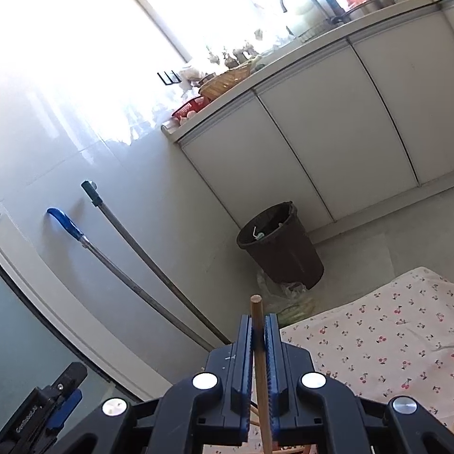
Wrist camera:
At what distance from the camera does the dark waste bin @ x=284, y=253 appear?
1029 millimeters
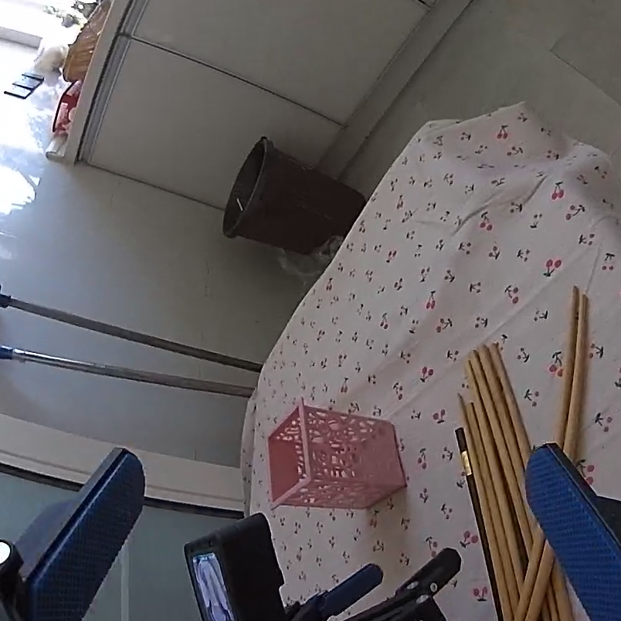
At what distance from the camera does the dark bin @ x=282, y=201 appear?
1056 millimeters
